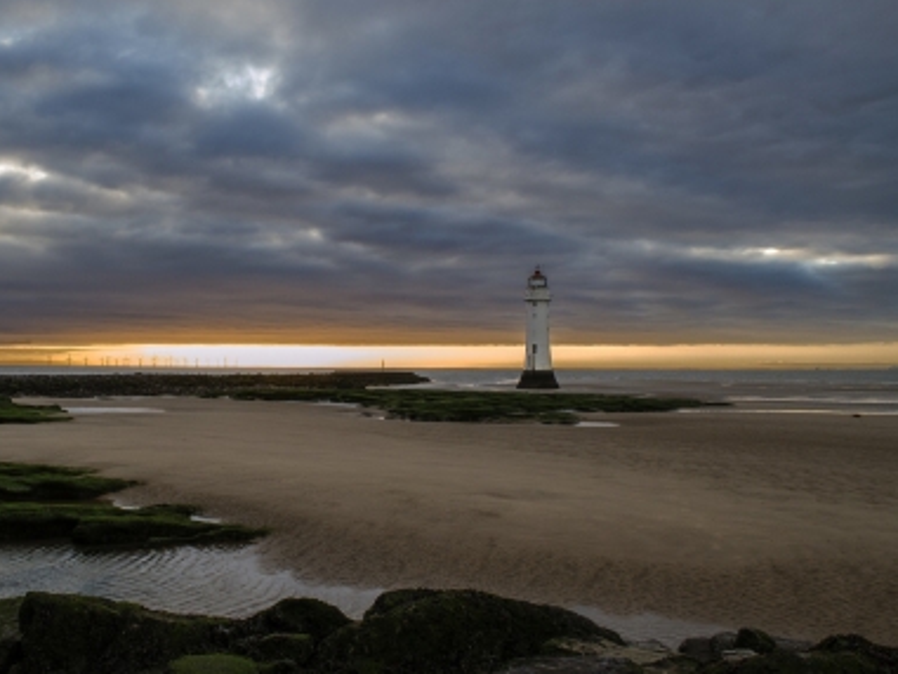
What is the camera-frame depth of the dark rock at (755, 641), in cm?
750.8
